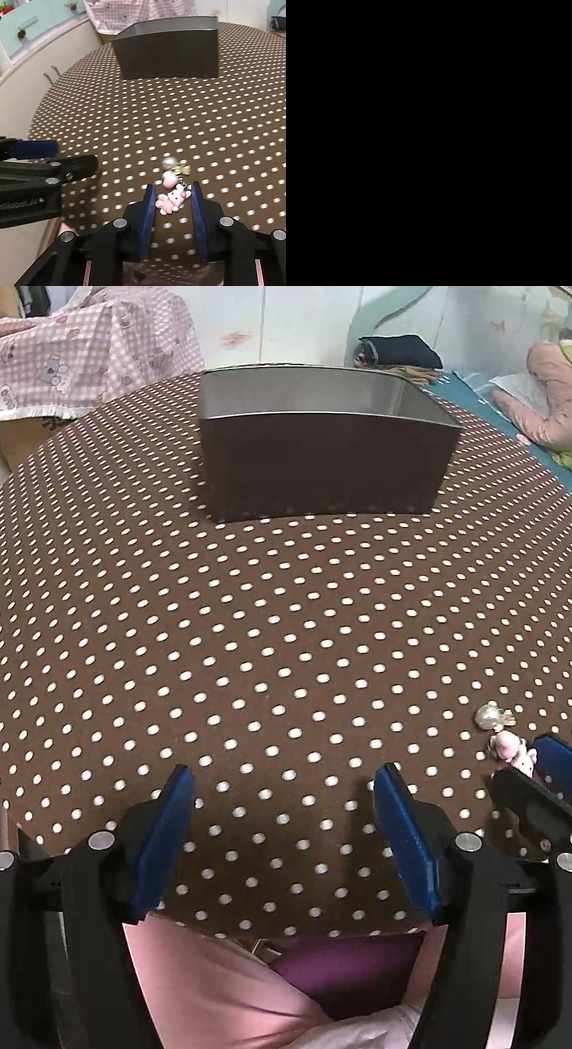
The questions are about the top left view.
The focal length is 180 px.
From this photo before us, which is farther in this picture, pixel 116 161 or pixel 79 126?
pixel 79 126

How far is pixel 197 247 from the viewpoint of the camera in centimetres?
9.7

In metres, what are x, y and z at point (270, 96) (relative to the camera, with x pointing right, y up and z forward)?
(0.145, 0.057, 0.159)

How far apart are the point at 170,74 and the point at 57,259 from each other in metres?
0.233

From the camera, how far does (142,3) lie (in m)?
0.746

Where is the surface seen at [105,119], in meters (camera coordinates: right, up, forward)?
(-0.046, 0.028, 0.208)

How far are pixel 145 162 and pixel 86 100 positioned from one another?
15.8 centimetres

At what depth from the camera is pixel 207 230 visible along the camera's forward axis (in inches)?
2.75

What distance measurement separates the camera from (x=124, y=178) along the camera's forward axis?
0.148 metres

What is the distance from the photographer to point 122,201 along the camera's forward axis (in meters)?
0.135

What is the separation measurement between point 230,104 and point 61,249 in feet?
0.621

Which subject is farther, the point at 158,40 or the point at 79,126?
the point at 79,126

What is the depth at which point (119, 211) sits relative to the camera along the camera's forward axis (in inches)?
5.13

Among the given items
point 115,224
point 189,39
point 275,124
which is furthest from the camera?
point 189,39

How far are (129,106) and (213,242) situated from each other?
0.178m

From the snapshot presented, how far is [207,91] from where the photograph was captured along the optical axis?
190 millimetres

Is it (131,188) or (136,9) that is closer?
(131,188)

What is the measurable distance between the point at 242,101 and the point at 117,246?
180 millimetres

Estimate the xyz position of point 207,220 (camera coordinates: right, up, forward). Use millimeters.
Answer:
(31, -39, 76)

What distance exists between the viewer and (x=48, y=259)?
5.3 cm

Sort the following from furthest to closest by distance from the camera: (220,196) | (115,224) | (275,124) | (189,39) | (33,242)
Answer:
(33,242) → (189,39) → (275,124) → (220,196) → (115,224)

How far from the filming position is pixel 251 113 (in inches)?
5.98

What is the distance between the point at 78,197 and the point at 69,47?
101.3 cm
